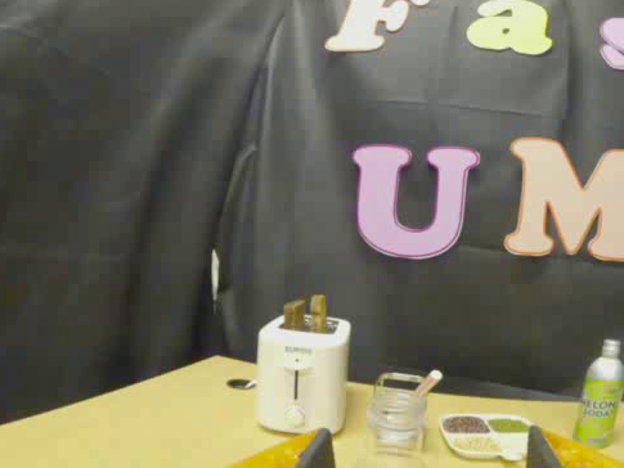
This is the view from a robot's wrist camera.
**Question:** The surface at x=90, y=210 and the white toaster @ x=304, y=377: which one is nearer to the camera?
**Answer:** the white toaster @ x=304, y=377

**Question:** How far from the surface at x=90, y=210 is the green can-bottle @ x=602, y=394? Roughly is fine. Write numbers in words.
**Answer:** ninety-five centimetres

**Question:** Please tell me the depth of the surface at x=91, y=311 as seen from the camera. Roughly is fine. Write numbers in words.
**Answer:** seventy-six centimetres

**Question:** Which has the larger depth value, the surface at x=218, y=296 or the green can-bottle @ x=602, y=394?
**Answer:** the surface at x=218, y=296

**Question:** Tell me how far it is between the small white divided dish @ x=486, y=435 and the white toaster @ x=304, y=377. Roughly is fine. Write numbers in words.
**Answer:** twenty-eight centimetres

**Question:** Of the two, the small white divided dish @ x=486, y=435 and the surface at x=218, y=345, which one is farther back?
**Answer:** the surface at x=218, y=345

